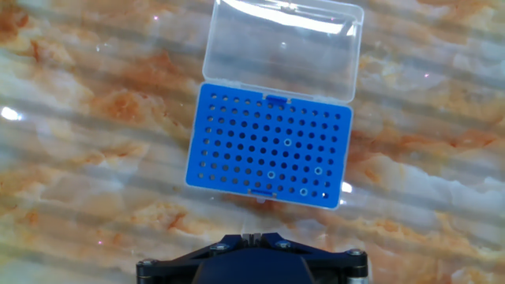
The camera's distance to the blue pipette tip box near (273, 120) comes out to 282mm.
